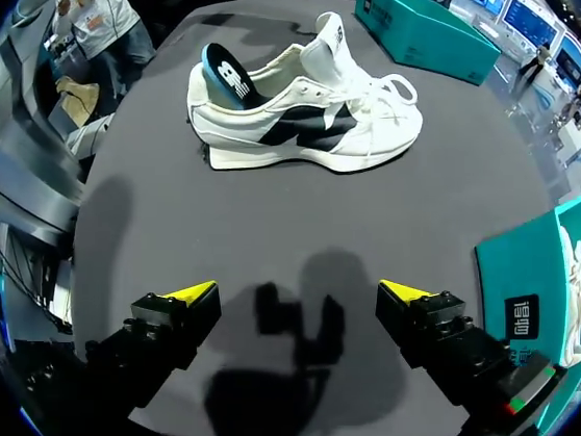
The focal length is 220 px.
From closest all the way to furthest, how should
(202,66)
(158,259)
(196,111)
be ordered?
(202,66)
(196,111)
(158,259)

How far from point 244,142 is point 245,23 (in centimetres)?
52.8

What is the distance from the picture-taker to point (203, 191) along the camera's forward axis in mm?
255

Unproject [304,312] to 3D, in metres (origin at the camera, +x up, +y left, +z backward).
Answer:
(-0.096, -0.014, -0.209)

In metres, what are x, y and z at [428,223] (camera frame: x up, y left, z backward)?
(-0.008, -0.171, -0.236)

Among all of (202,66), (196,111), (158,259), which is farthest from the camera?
(158,259)

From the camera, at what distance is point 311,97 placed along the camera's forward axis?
177mm

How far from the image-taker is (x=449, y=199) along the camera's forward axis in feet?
0.807

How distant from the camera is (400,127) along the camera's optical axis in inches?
8.71

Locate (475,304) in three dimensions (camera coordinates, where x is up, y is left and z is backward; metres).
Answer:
(-0.118, -0.239, -0.196)

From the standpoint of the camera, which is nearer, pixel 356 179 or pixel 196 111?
pixel 196 111

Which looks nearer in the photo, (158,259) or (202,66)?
(202,66)

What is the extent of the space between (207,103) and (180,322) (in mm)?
188

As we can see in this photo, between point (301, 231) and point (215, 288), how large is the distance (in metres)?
0.144

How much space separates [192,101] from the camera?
0.180 metres

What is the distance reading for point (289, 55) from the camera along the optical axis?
185 millimetres

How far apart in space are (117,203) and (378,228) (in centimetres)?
35.8

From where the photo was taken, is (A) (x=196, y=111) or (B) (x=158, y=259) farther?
(B) (x=158, y=259)

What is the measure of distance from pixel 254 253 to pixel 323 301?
0.286 ft

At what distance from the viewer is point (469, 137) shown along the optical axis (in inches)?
11.22

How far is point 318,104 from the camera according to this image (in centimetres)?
18.6

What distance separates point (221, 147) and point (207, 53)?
108 mm

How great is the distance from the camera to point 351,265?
0.224 m
